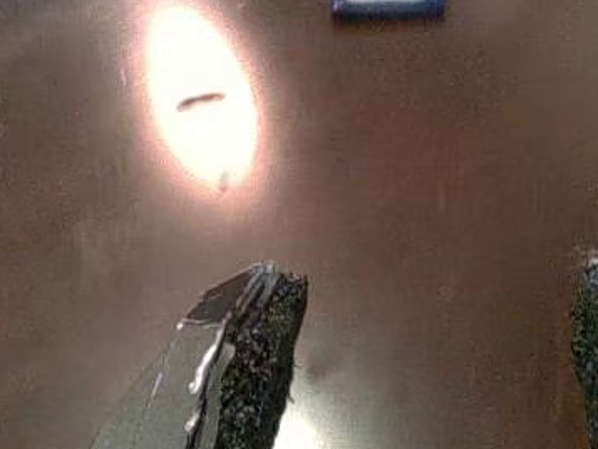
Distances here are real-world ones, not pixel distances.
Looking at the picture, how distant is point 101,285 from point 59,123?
14.1 cm

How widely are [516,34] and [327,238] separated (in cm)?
18.3

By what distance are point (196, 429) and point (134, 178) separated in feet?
0.869

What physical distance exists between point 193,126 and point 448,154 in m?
0.133

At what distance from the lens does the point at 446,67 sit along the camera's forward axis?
0.355 meters

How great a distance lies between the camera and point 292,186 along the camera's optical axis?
0.994ft

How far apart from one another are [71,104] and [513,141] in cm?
24.3

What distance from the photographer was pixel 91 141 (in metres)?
0.360

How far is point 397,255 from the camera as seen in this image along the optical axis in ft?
0.850

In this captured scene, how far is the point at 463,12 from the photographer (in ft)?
1.298

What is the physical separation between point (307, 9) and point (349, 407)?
0.948 feet

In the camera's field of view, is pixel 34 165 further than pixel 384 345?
Yes

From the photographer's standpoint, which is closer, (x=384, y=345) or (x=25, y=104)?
(x=384, y=345)

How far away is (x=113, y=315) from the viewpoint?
0.862 feet

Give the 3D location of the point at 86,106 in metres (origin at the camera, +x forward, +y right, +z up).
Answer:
(0.389, -0.116, 0.065)

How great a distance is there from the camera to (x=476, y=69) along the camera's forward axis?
349mm

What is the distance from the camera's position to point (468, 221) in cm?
26.5

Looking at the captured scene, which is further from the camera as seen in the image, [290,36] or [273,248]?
[290,36]

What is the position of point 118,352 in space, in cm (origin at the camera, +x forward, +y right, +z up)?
(24.8, -6.2, -4.5)

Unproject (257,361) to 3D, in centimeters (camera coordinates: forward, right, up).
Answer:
(9.4, -0.5, -1.8)

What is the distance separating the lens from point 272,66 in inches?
15.17
